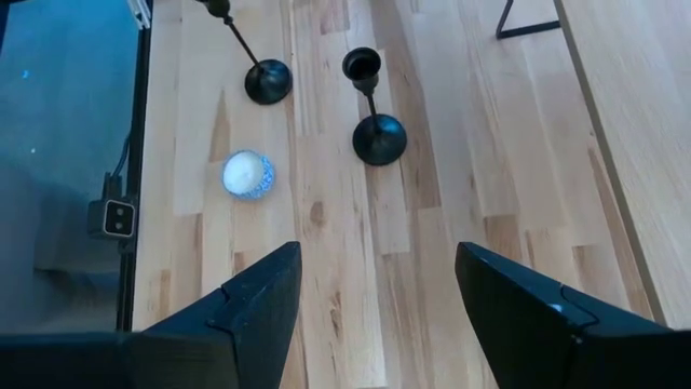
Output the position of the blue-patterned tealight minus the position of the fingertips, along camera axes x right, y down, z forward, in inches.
(-5.5, -2.1, 13.0)
